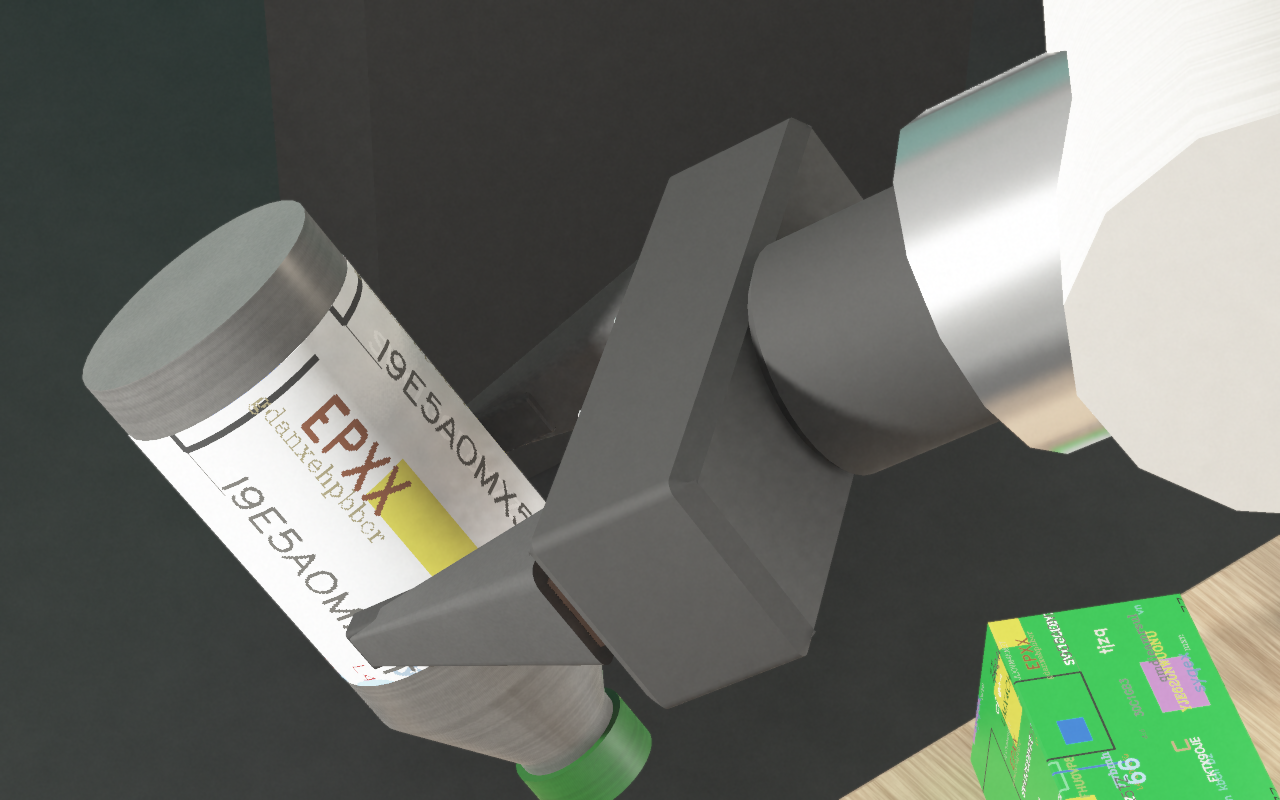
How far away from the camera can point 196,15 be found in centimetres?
301.5

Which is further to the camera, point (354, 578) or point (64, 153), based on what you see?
point (64, 153)

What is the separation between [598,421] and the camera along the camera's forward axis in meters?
0.625

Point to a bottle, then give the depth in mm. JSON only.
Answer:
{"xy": [345, 480], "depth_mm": 658}

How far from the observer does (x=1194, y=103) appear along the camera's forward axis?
531 millimetres

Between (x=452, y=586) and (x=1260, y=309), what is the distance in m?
0.185

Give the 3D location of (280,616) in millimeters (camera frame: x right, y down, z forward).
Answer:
(-281, 169, 2405)

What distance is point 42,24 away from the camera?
9.844 ft

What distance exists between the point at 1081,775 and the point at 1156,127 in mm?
483

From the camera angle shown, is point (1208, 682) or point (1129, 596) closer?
point (1208, 682)

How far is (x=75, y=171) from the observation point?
2826 millimetres

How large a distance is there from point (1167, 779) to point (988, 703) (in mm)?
84

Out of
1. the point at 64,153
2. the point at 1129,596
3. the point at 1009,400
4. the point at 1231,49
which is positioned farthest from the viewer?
the point at 64,153

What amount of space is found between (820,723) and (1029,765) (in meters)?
1.323

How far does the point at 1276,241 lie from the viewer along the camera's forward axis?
53.7 cm

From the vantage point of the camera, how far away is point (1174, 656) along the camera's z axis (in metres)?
1.027

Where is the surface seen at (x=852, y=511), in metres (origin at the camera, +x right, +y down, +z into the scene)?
(0.173, 0.091, 2.503)

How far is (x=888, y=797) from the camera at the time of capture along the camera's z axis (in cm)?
107.2
